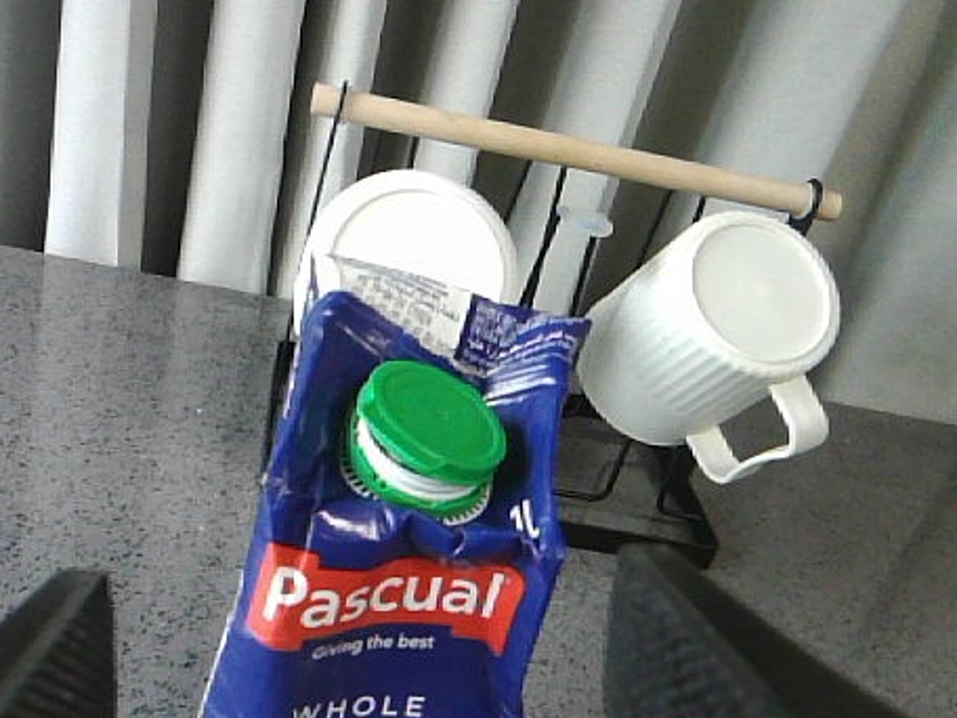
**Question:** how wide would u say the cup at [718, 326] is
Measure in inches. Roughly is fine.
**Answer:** 4in wide.

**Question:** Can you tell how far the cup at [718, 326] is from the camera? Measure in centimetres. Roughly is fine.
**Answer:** The camera is 42cm from the cup at [718, 326].

